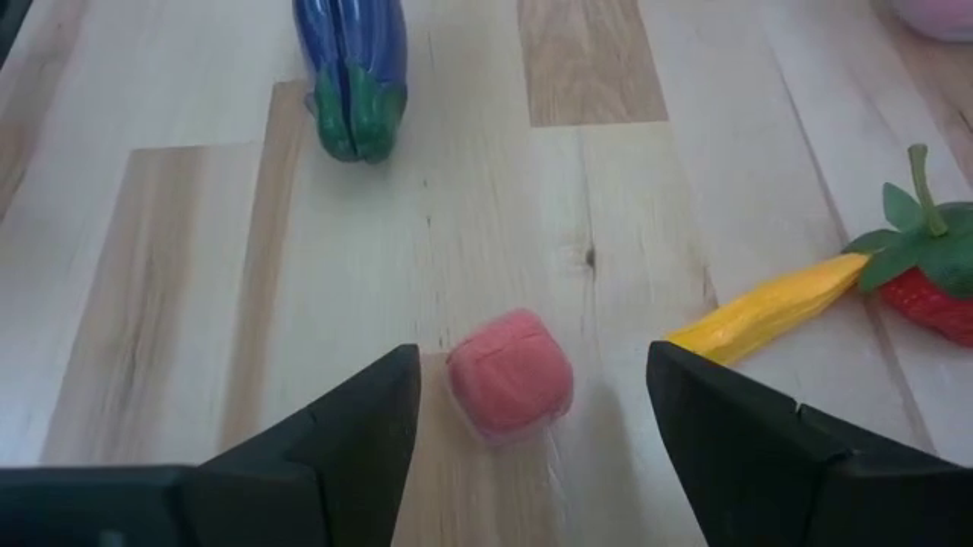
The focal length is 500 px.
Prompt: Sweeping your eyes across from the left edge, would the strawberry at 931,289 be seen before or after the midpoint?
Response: after

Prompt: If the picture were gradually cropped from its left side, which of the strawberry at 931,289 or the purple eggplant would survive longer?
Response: the strawberry

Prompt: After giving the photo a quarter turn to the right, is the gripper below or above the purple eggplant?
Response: below

